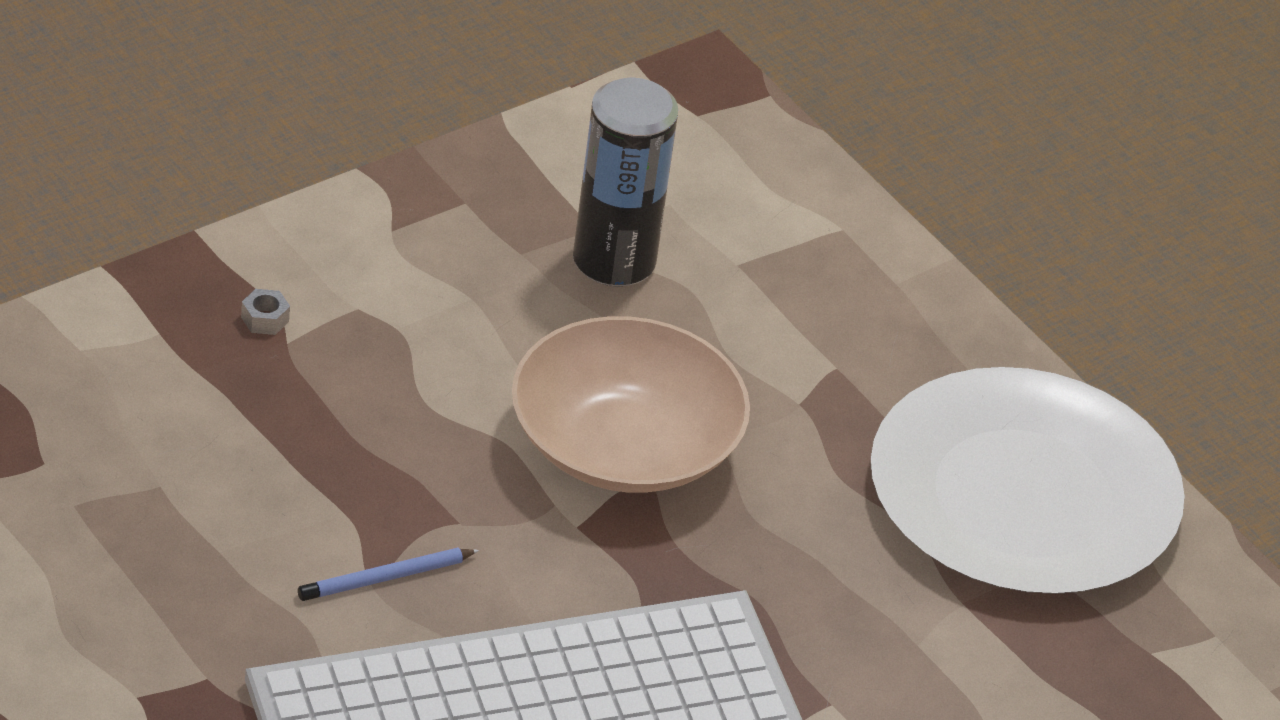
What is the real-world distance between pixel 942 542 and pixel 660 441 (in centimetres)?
18.5

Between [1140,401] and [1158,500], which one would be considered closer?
[1158,500]

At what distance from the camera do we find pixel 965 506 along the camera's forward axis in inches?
109.62

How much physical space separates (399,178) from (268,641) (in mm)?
413

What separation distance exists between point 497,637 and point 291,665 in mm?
120

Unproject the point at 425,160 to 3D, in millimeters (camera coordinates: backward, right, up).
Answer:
(-2967, -138, 128)

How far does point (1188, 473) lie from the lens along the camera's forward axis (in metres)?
4.109

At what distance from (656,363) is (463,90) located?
158.7cm

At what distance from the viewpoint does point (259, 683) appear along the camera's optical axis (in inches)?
102.72

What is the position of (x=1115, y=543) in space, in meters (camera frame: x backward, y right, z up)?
(-2.767, 0.285, -0.110)

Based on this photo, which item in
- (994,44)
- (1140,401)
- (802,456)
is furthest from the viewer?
(994,44)

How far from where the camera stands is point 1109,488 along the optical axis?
110.57 inches

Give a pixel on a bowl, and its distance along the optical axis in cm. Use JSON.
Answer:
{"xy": [630, 403], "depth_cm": 281.9}

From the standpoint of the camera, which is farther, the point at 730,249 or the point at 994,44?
the point at 994,44

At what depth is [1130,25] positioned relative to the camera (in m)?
4.560

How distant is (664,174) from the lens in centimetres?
284.5

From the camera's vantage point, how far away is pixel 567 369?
2815 mm

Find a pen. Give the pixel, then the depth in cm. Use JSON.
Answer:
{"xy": [383, 573], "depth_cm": 268.9}

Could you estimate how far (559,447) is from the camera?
9.123 feet
